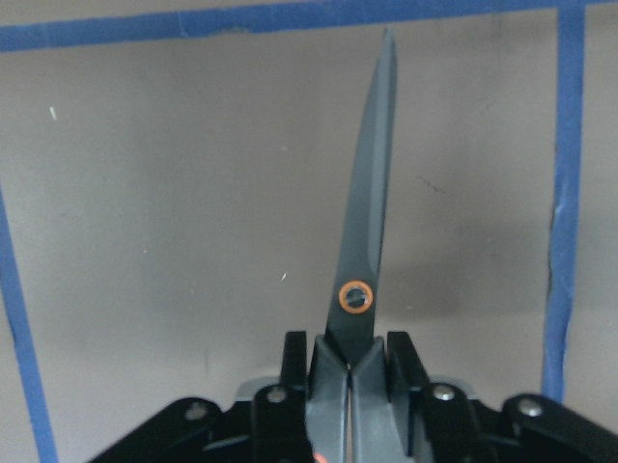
In this image, is the spot at (x=295, y=79) over 34 cm away from the camera? Nope
Could you estimate how far the spot at (x=10, y=383) is from the camera? (in centimetres) It's roughly 20.5 cm from the lens.
The blades near (x=371, y=194) — depth? (in centimetres) Estimated at 14.3 cm.
